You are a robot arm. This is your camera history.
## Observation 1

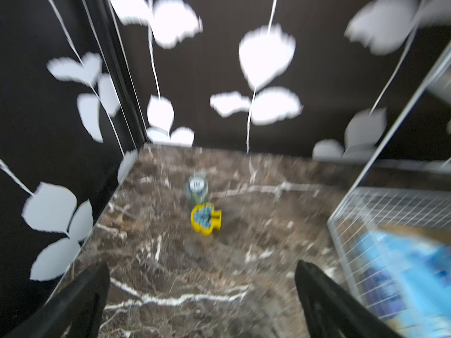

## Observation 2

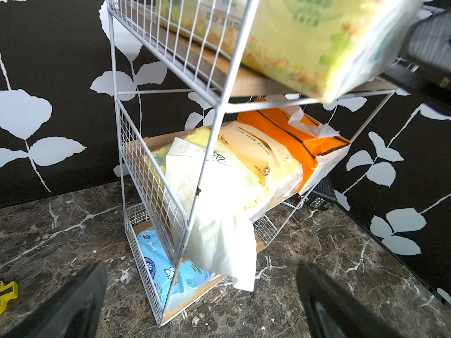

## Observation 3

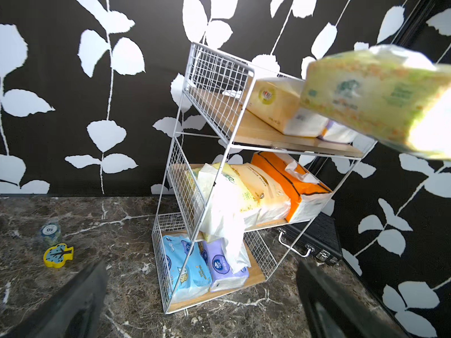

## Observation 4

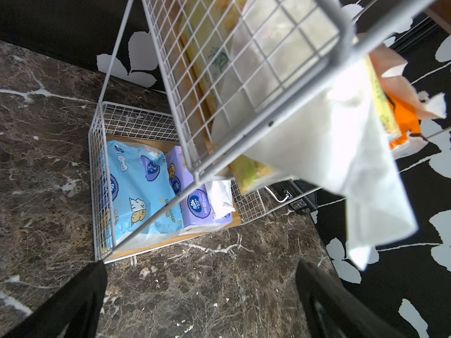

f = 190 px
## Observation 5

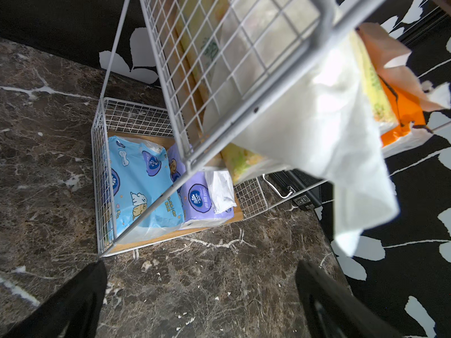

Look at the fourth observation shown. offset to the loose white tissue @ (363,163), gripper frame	5.0 centimeters to the right, then 6.1 centimeters up, then 0.9 centimeters back
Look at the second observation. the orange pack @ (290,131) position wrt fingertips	12.6 centimeters to the right, then 0.2 centimeters up, then 20.6 centimeters forward
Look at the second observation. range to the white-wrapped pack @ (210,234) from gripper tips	6.1 centimeters
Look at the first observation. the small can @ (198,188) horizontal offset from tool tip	1.0 centimeters to the left
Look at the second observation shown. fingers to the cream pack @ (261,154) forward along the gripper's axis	15.6 centimeters
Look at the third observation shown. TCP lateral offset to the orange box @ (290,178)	17.3 centimeters to the right
